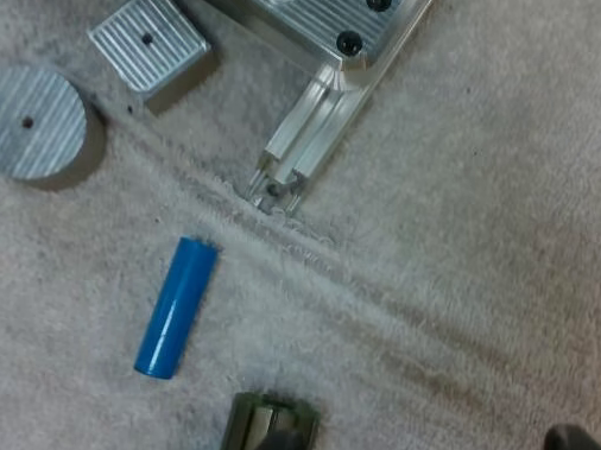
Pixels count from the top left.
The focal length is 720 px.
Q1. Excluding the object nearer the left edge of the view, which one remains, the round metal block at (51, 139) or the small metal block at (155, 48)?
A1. the small metal block

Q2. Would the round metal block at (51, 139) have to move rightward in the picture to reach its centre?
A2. yes

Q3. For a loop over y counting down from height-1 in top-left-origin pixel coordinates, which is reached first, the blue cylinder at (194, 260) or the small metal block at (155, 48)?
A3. the blue cylinder

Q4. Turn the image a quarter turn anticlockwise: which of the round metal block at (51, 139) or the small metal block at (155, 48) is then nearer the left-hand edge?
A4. the small metal block

